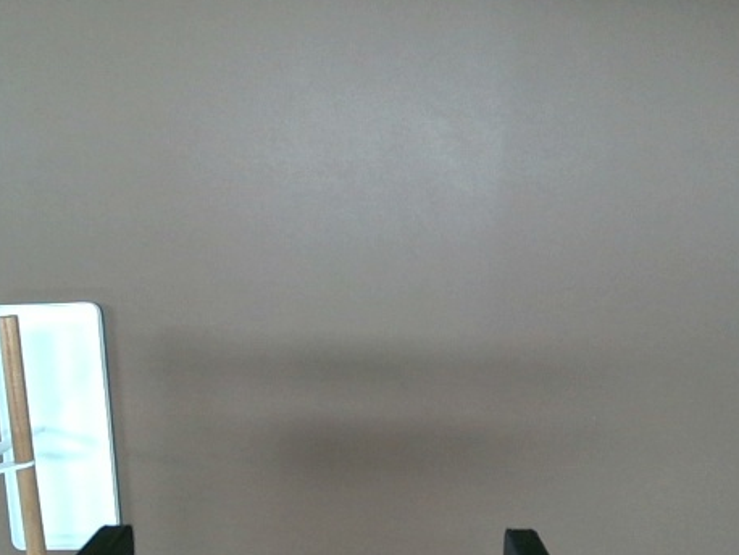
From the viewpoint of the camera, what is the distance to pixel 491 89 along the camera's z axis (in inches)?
21.34

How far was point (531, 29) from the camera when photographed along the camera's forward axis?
1.763 feet

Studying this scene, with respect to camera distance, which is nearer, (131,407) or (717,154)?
(717,154)

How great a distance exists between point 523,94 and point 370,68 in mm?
133

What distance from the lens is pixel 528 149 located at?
21.43 inches

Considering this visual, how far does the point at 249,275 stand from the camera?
56.1 cm

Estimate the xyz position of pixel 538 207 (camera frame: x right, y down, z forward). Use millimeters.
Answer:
(146, -60, 547)

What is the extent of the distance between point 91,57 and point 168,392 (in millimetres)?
307

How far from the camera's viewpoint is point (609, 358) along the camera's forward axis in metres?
0.554

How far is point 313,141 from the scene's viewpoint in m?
0.551

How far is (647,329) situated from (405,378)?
21.8 centimetres

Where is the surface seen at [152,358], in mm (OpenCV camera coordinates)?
(-200, 75, 570)

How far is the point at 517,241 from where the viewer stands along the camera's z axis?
0.550 metres

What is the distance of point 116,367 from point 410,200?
30.9 cm

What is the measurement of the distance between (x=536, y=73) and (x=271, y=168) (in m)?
0.241

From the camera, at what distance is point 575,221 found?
54.7 cm

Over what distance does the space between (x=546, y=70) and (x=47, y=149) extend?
44.4cm

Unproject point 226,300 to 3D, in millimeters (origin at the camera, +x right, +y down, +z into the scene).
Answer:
(-129, 22, 563)

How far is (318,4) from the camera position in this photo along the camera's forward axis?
21.36 inches
